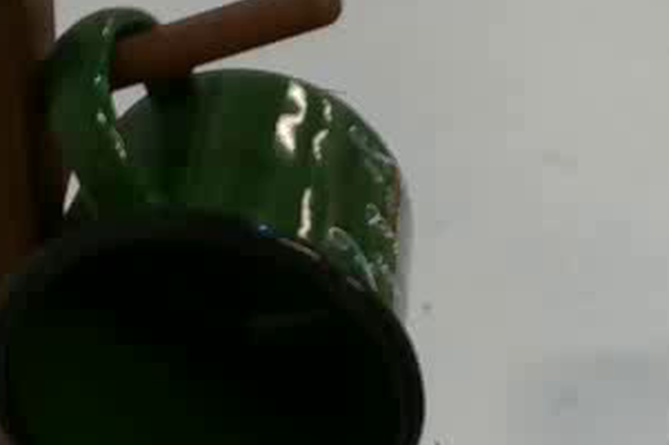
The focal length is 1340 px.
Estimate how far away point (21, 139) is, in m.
0.27
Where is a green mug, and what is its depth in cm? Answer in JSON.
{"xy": [203, 366], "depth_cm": 31.1}
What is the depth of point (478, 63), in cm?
78.4
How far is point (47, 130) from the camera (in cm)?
27.2
